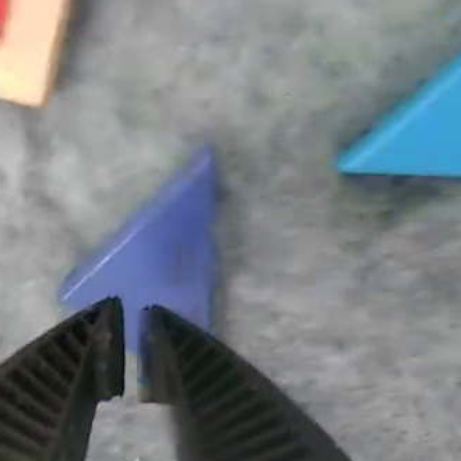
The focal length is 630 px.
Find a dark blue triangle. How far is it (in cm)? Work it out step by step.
Position in the image: (152, 252)
Opposite edges: (129, 219), (210, 304)
Size in the image = sqrt((210 - 129)**2 + (304 - 219)**2) = 117 px
True size ~ 2.8 cm
Depth = focal length * true size / size in the image = 630 * 2.8 / 117 = 15.1 cm
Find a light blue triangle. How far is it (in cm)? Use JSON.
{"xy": [451, 108], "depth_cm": 12.5}
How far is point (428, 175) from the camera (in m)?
0.137
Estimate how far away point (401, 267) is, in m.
0.147
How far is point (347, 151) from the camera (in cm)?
13.4
